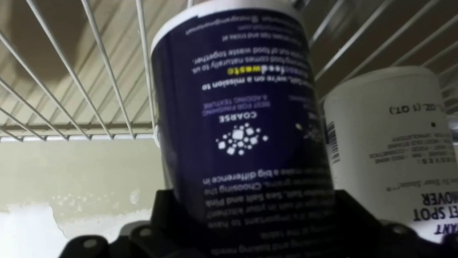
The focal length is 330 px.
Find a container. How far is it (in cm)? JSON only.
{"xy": [247, 164], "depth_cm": 12.5}
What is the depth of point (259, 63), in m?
0.132
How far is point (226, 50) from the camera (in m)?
0.132
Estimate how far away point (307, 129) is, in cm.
13.4
